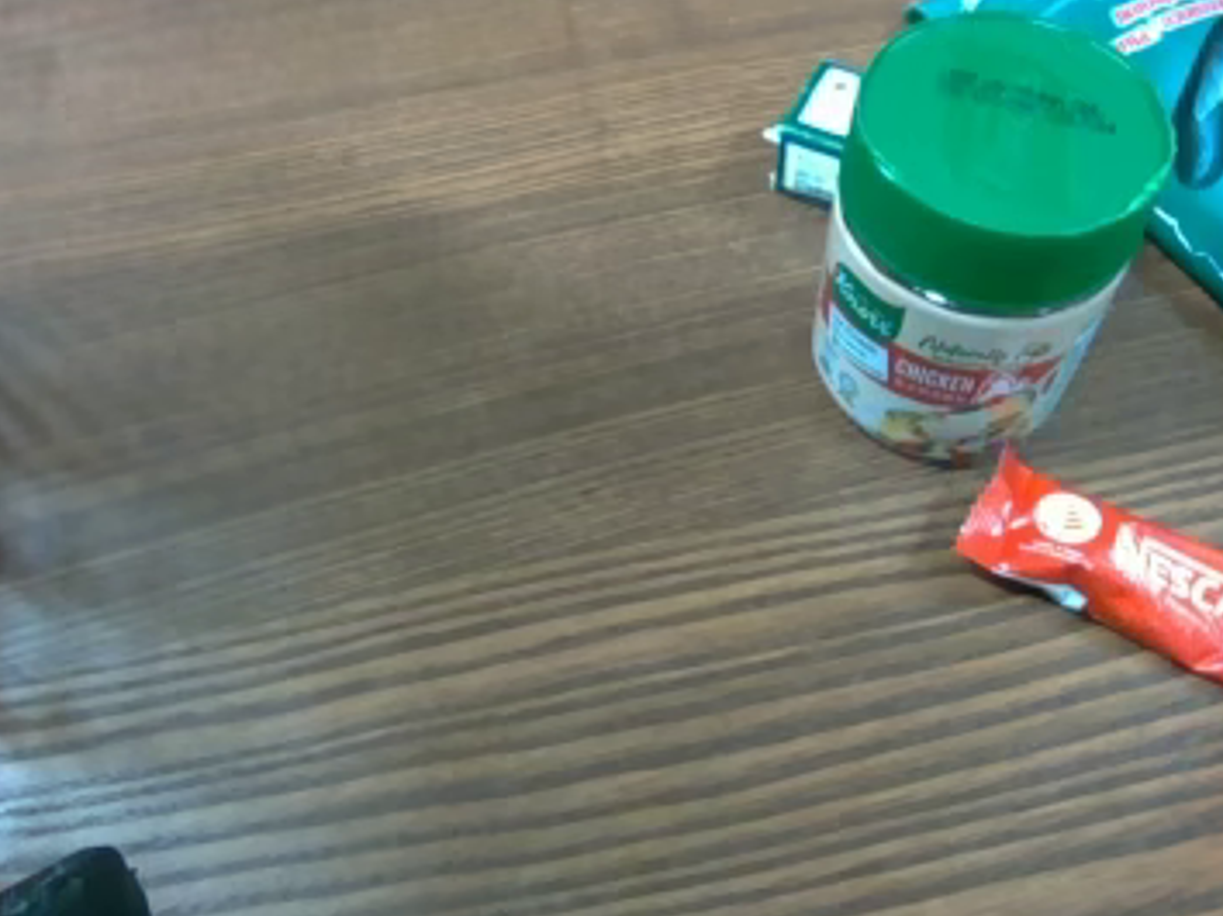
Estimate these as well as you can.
The lid seen at (1010, 150) has a width of 6 centimeters.
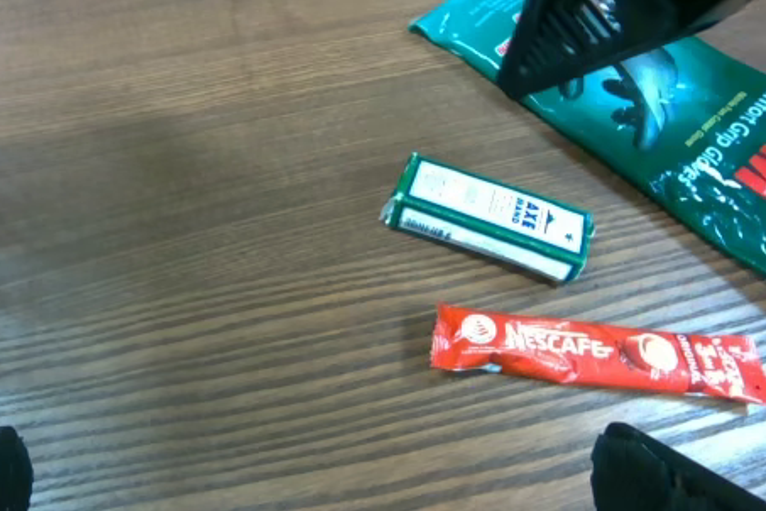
The small box seen at (450, 207) has a width of 4 centimeters.
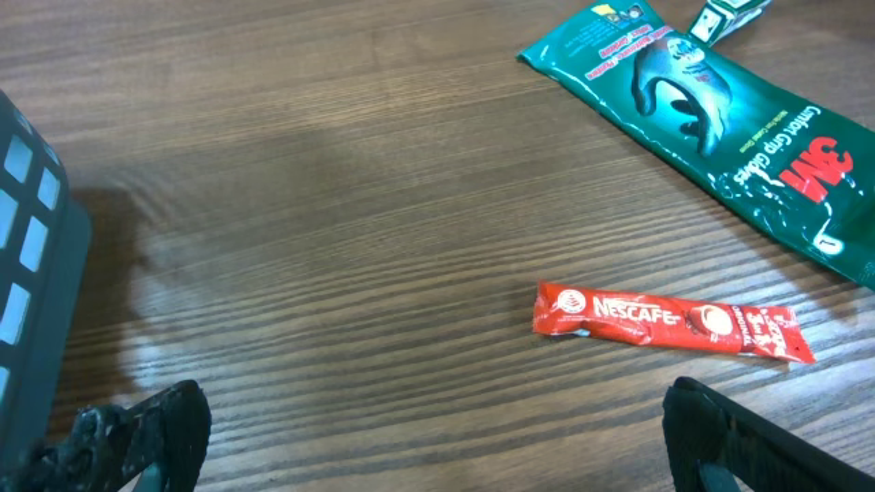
The red sachet seen at (633, 319) has a width of 3 centimeters.
